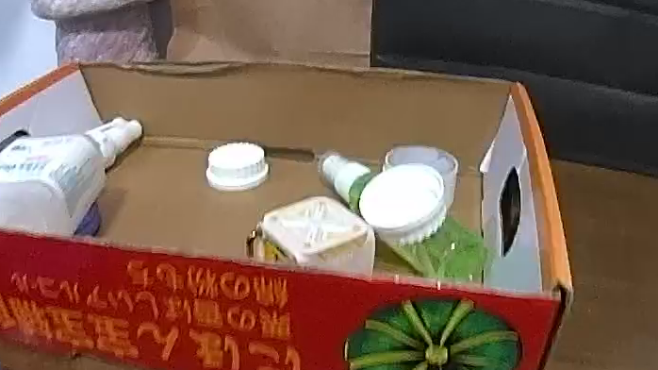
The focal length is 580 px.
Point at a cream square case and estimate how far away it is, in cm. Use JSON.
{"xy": [317, 233], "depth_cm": 25.8}
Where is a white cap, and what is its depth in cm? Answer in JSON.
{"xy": [237, 167], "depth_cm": 35.2}
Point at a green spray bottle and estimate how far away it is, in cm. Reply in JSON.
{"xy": [430, 233], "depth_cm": 26.6}
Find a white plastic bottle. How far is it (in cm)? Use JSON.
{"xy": [34, 181], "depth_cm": 24.4}
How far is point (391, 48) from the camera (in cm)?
41.0
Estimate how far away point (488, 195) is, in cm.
34.0
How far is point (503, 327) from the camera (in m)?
0.175
